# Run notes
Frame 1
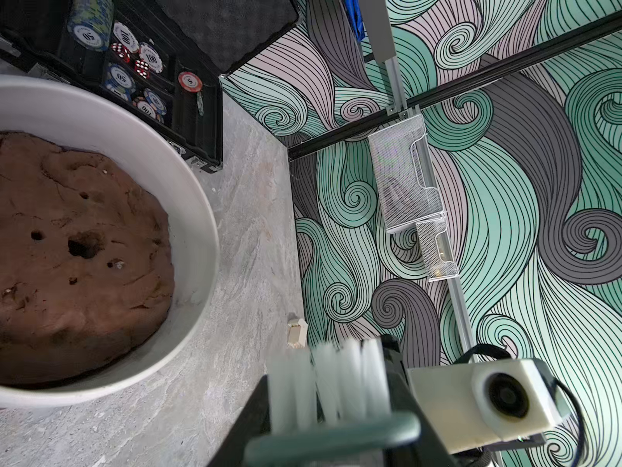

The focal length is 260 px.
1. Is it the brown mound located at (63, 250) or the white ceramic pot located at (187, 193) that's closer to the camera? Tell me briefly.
The brown mound is in front.
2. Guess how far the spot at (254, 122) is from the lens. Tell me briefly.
It's 733 mm away.
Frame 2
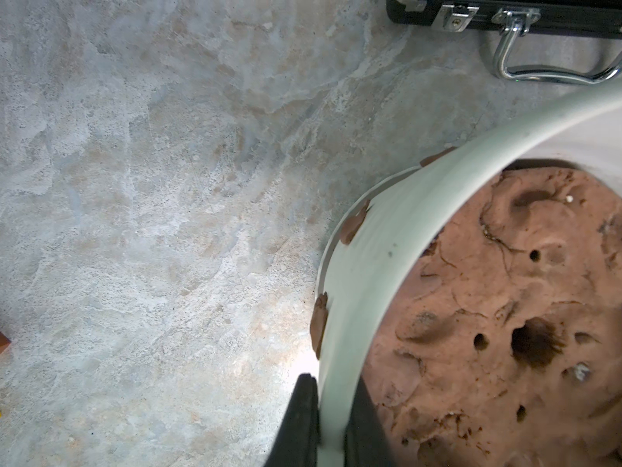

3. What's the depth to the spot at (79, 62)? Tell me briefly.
About 238 mm.
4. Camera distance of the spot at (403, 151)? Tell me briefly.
The spot at (403, 151) sits about 228 mm away.
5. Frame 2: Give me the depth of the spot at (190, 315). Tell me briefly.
The camera is 247 mm from the spot at (190, 315).
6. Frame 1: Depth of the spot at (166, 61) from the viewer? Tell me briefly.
About 479 mm.
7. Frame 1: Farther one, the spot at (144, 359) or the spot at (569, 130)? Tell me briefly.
The spot at (569, 130) sits farther back.
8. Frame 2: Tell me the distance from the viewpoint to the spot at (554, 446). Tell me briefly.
The spot at (554, 446) sits about 117 mm away.
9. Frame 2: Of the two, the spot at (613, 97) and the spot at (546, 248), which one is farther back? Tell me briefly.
The spot at (546, 248) is more distant.
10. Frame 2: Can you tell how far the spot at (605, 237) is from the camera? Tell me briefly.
It's about 110 mm away.
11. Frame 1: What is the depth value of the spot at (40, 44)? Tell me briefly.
323 mm.
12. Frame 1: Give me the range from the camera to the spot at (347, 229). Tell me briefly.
Looks like 818 mm.
